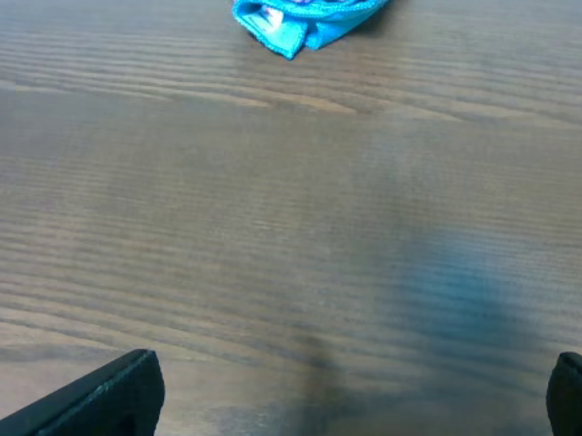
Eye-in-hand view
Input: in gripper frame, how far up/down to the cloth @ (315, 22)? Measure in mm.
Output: 69 mm up
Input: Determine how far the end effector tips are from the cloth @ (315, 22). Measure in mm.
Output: 299 mm
